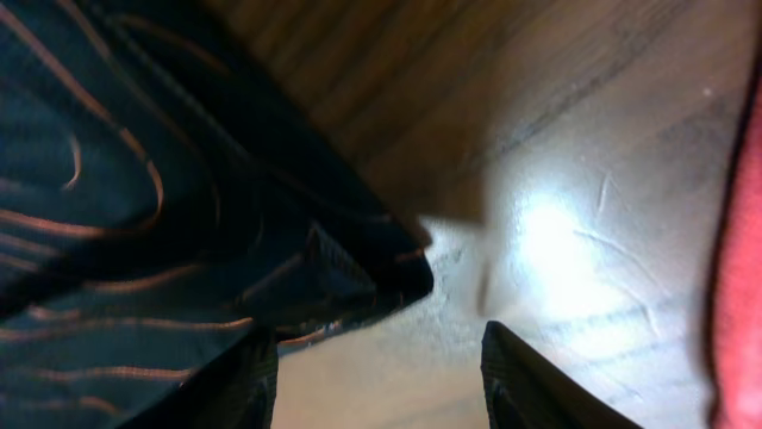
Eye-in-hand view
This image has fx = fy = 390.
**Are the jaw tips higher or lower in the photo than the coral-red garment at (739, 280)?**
lower

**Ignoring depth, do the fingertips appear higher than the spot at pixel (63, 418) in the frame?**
yes

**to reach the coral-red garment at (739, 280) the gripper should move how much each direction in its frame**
right: 0.079 m / up: 0.023 m / back: 0.002 m

